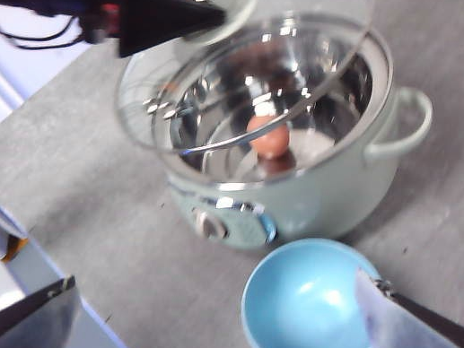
Is it wrong to say the lid located at (232, 75) isn't to the left of the open steamer located at (304, 201)? Format: JSON
Answer: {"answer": "yes"}
Is it true or false that the lid located at (232, 75) lies on the side of the open steamer located at (304, 201) opposite the right? Format: JSON
Answer: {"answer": "true"}
